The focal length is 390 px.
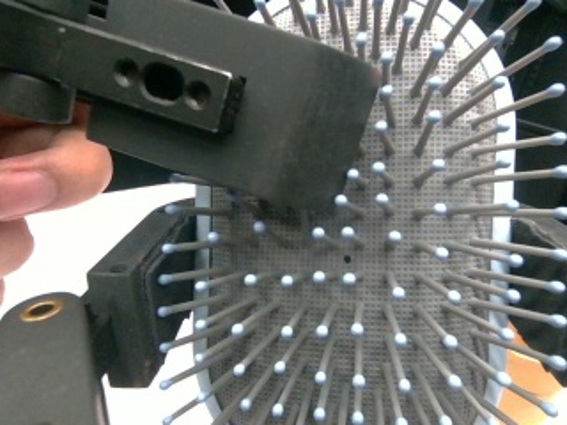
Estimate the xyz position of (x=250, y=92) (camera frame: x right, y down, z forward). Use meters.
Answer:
(-0.005, -0.017, 0.056)

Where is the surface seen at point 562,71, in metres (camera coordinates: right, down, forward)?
(1.015, -0.513, 1.325)

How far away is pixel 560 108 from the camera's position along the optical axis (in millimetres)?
1325

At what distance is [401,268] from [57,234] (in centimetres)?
35.5

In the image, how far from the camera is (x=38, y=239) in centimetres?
34.5

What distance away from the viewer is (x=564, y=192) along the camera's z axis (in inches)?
52.83

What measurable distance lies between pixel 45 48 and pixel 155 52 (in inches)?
0.59

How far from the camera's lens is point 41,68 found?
0.055 metres

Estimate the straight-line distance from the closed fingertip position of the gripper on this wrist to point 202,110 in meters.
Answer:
0.067

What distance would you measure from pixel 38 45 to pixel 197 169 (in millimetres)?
26

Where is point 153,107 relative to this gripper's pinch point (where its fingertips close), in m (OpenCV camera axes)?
(-0.035, -0.021, -0.056)

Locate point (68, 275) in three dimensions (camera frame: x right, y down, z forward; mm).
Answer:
(-165, 48, 307)

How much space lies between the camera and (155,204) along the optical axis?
430 millimetres

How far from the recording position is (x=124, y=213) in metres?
0.405

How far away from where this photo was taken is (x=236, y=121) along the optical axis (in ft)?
0.187

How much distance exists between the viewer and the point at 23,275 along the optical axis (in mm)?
303

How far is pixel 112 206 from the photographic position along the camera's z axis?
16.33 inches

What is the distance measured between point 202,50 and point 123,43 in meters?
0.010
